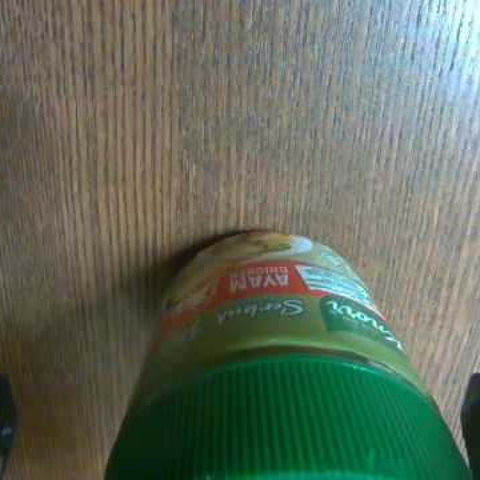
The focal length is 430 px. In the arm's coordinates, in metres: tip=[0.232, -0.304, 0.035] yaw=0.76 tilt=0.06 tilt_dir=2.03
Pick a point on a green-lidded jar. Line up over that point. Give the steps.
Green-lidded jar: at (274, 300)
Where the gripper would land: (240, 296)
Gap right in the image ≈ 0.006 m
Gap up in the image ≈ 0.025 m
Image right, in the arm's axes = (cos(yaw), sin(yaw)) = (cos(0.76), sin(0.76)) = (0.725, 0.689)
Image up, in the arm's axes = (-sin(yaw), cos(yaw)) = (-0.689, 0.725)
Move = gap right * image right + gap up * image up = 0.006 * (0.725, 0.689) + 0.025 * (-0.689, 0.725) = (-0.013, 0.022) m
Goal = tip + move = (0.232, -0.304) + (-0.013, 0.022) = (0.219, -0.282) m
Distance to move = sqrt((-0.013)^2 + 0.022^2) = 0.026 m
Lined up before the move (within 0.02 m)? 0.026 >= 0.02, so no
